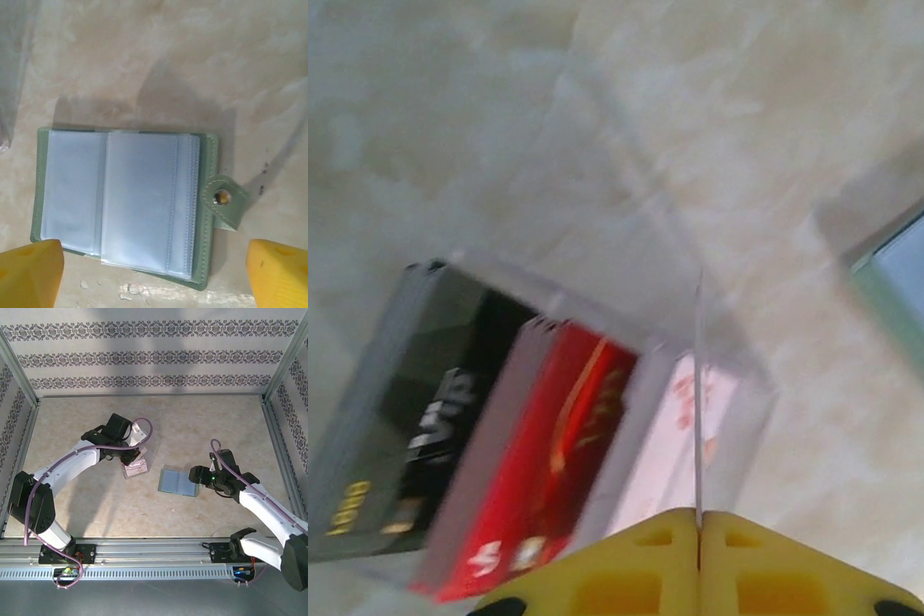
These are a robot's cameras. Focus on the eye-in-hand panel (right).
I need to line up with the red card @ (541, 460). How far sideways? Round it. 5 centimetres to the left
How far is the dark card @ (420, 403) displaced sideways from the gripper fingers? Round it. 8 centimetres to the left
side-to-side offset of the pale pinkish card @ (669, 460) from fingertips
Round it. 1 centimetre to the left
